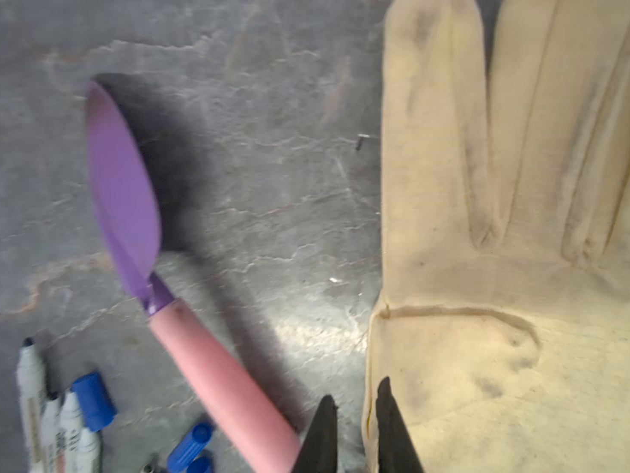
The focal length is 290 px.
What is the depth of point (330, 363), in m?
0.150
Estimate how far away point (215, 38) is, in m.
0.127
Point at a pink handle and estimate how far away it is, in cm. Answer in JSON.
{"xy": [235, 400], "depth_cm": 13.9}
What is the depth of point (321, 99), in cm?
12.2
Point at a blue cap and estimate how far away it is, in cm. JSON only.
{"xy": [98, 408], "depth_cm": 19.4}
